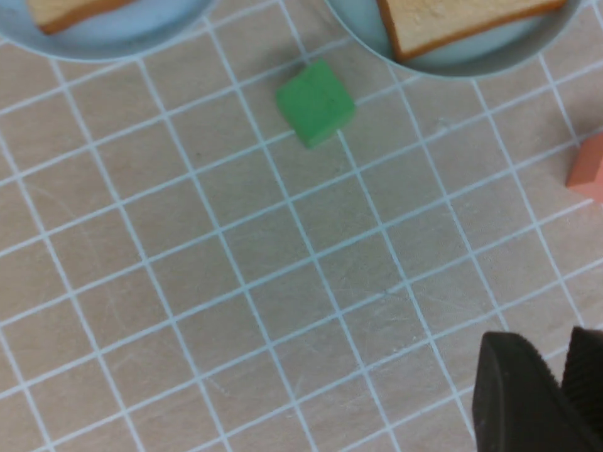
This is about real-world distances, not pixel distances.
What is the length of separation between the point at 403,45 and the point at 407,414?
0.771ft

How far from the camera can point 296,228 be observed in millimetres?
364

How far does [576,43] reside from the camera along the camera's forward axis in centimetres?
37.9

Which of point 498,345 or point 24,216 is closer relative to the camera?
point 498,345

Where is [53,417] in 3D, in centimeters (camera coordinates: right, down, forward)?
(-15.0, 11.7, 35.2)

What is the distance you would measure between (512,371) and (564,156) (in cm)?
32.1

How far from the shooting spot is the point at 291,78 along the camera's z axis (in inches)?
13.12

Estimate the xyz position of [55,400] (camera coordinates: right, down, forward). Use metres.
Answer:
(-0.149, 0.107, 0.352)

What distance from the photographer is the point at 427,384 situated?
365 mm

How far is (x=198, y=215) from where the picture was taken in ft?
1.185

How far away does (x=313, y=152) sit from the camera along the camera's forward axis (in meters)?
0.367

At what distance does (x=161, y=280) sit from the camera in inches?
14.12

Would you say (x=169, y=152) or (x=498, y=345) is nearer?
(x=498, y=345)

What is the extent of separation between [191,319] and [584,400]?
285 millimetres

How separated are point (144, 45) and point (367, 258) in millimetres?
191

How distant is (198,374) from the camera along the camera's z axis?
1.172ft

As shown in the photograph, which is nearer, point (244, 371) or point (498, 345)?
point (498, 345)

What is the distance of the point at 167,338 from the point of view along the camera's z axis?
0.357m

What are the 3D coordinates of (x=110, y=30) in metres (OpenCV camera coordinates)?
(-0.117, -0.120, 0.357)

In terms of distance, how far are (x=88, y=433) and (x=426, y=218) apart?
0.819 feet

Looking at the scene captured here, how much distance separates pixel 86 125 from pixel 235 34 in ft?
0.357
